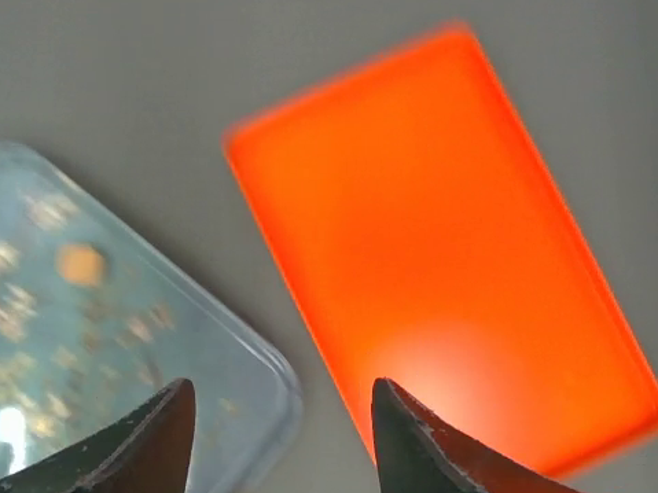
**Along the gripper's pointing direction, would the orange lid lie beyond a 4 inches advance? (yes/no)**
yes

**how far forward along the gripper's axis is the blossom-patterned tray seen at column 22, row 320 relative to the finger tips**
About 6.7 inches along the axis.

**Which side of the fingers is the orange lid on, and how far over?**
I'd say 4.2 inches right.

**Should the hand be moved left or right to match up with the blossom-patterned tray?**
Confirmed: left.

